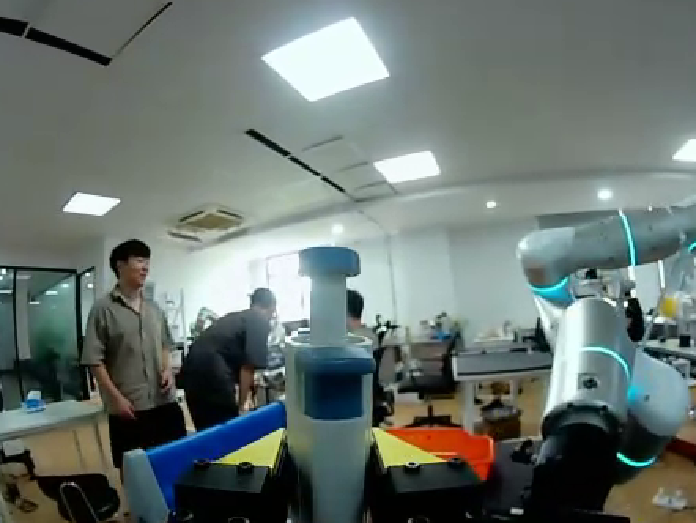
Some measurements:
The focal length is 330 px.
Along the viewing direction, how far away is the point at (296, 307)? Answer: The depth is 613.5 centimetres.
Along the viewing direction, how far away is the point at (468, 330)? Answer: The depth is 505.2 centimetres.
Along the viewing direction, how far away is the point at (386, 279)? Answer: The depth is 561.8 centimetres.
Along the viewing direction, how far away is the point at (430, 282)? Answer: The depth is 536.1 centimetres.
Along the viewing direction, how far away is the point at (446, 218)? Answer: The depth is 501.8 centimetres.
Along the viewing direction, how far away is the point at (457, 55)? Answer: The depth is 177.5 centimetres.
